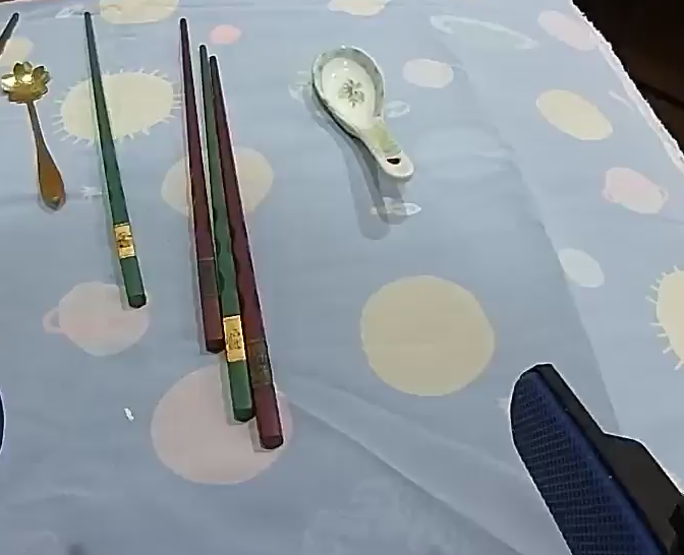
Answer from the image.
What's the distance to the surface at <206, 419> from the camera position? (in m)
Looks like 0.210 m.
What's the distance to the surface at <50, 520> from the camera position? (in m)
Looks like 0.176 m.
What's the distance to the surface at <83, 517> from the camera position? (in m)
Looks like 0.179 m.
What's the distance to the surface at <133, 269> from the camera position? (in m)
Looks like 0.242 m.
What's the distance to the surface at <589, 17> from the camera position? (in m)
Looks like 0.758 m.
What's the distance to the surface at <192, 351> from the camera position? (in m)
Looks like 0.228 m.
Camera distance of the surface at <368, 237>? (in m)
Around 0.270 m.
